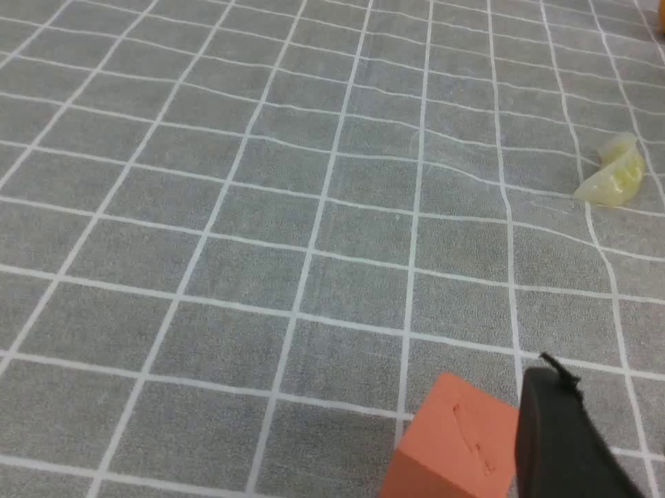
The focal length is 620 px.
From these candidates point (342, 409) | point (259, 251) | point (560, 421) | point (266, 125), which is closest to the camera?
point (560, 421)

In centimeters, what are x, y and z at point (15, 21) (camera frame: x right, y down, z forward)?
(-19.1, -13.8, 39.7)

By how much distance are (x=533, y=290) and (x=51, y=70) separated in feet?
0.94

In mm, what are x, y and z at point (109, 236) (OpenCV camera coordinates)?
(-95, -5, 277)

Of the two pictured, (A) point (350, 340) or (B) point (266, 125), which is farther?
(B) point (266, 125)

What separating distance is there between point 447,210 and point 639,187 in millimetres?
132

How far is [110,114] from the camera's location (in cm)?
34.3

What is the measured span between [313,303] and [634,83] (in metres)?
0.34

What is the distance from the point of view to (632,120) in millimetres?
424

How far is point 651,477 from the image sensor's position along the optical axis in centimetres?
22.3

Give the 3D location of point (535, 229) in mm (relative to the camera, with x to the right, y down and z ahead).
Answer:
(106, -10, 322)

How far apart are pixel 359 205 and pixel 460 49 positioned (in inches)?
8.35

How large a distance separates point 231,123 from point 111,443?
0.20 m

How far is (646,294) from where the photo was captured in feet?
0.97

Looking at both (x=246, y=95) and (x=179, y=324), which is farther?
(x=246, y=95)

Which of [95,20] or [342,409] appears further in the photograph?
[95,20]

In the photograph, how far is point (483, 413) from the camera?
0.597 ft

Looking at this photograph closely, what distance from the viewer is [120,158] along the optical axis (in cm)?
31.8

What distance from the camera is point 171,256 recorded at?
274 millimetres

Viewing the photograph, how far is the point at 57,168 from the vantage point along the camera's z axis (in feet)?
1.00

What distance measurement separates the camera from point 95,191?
29.7cm

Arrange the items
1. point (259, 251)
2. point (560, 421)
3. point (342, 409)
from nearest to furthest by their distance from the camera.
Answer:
point (560, 421)
point (342, 409)
point (259, 251)

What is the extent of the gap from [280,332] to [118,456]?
7.3cm
